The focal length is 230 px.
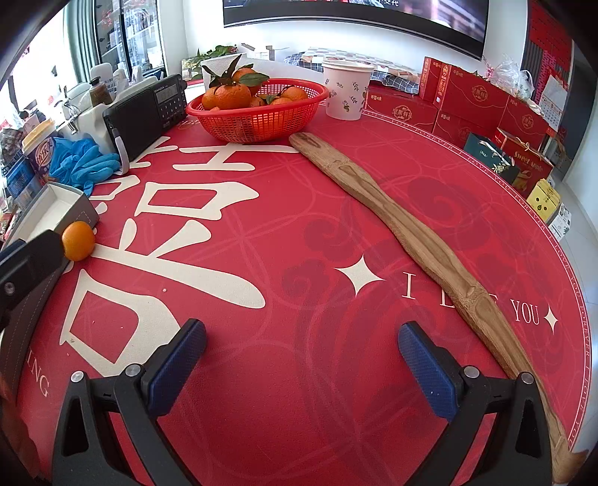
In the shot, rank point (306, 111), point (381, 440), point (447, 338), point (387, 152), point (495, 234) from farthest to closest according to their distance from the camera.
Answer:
point (387, 152), point (306, 111), point (495, 234), point (447, 338), point (381, 440)

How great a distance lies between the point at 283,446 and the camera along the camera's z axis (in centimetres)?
7.9

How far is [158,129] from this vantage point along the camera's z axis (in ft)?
0.851

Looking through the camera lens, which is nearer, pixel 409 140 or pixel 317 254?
pixel 317 254

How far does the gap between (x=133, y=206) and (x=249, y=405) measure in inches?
7.83

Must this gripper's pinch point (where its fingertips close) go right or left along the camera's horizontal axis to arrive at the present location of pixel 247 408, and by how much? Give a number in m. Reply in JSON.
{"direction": "left", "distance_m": 0.026}

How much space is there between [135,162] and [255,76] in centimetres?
18.9

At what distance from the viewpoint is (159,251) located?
14.4 centimetres

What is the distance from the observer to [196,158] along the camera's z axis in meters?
0.219

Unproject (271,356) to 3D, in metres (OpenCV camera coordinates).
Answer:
(-0.015, 0.050, 0.107)

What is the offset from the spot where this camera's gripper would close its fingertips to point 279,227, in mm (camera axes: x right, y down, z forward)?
(-16, -56, 27)

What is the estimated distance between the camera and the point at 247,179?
190 millimetres

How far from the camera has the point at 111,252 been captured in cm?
14.3

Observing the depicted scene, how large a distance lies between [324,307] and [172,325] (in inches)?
3.43

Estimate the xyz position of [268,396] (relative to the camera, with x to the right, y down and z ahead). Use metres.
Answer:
(-0.016, 0.067, 0.094)

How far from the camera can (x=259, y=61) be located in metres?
0.256

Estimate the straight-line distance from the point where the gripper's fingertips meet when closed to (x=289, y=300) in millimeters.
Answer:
15

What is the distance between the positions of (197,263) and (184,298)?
0.083ft

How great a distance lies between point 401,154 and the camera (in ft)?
0.740

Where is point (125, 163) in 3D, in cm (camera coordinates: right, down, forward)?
(-20.6, -10.8, 19.7)

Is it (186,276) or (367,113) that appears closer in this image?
(186,276)

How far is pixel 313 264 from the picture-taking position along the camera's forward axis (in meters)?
0.139

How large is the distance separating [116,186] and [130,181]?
25mm

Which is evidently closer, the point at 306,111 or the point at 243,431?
the point at 243,431

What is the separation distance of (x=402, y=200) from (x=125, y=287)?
0.225 m

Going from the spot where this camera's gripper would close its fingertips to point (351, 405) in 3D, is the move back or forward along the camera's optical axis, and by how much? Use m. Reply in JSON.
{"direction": "back", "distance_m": 0.038}

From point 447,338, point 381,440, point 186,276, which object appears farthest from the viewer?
point 186,276
